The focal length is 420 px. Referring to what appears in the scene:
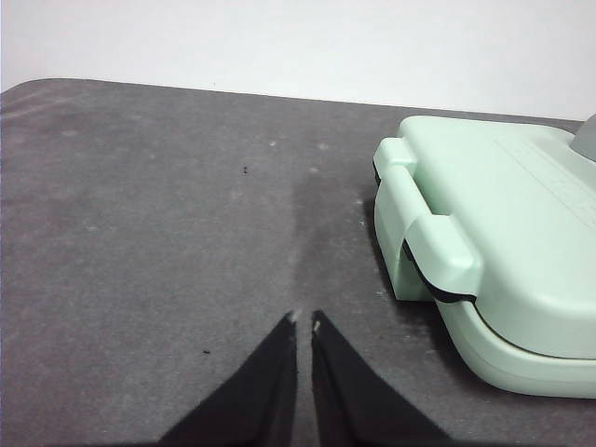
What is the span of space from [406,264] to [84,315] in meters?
0.21

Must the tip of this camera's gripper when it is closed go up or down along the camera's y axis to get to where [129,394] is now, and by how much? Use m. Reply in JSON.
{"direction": "down", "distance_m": 0.062}

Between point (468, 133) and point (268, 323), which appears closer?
point (268, 323)

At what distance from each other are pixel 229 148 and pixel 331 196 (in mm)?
151

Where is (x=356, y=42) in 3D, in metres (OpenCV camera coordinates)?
(0.078, -0.280, 0.653)

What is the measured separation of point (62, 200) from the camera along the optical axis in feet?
1.23

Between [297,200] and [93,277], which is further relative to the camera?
[297,200]

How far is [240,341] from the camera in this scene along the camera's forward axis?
0.26 meters

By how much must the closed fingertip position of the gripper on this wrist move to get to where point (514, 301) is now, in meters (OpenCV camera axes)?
(0.097, 0.007, 0.075)

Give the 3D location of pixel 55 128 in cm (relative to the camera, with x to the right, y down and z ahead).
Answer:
(-29.3, -11.1, 49.8)

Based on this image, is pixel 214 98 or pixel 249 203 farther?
pixel 214 98

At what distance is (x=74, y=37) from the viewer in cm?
62.6

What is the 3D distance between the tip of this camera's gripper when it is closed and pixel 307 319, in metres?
0.17

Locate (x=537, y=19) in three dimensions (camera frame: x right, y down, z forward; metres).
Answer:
(0.355, -0.313, 0.647)

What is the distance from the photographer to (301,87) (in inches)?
27.09

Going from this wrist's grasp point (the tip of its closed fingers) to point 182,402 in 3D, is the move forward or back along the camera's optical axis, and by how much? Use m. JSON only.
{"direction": "forward", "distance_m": 0.103}

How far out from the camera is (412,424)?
0.229 feet

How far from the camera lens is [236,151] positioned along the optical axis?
49.7 centimetres

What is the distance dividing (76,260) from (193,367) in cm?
13.4

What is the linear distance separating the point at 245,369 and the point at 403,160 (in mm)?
267

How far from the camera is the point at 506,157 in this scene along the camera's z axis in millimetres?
318

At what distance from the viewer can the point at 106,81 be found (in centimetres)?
66.7

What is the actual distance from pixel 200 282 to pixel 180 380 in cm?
8.0

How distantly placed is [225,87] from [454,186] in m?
0.51

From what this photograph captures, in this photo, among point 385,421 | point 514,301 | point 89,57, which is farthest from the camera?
point 89,57

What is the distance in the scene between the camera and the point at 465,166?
300 millimetres

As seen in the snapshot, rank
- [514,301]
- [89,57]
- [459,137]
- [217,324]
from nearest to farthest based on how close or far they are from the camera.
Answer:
[514,301] → [217,324] → [459,137] → [89,57]
